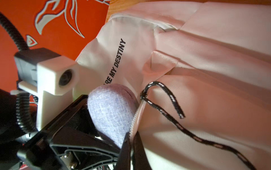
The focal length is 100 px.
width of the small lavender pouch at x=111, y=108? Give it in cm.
Around 5.4 cm, I'd say.
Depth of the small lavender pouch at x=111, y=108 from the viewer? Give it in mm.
Close to 98 mm.
